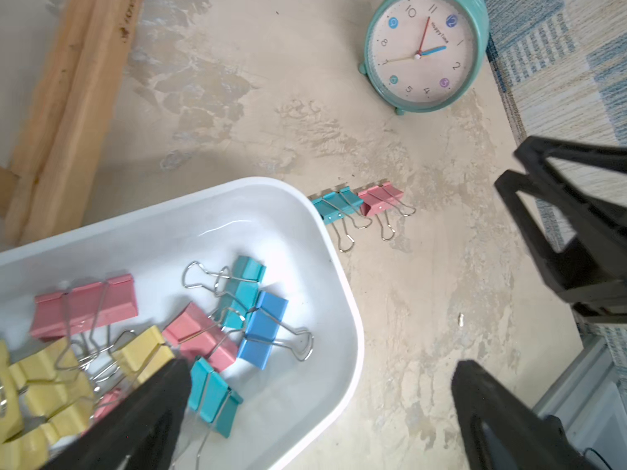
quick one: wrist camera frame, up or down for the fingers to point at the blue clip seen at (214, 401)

down

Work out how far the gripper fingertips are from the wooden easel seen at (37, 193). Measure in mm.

173

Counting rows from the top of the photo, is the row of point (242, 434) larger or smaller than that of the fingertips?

larger

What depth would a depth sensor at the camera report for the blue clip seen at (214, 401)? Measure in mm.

195

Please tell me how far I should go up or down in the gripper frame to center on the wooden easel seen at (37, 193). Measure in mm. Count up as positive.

31

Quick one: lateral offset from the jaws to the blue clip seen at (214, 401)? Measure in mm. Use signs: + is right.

-77

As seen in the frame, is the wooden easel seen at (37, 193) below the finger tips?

no

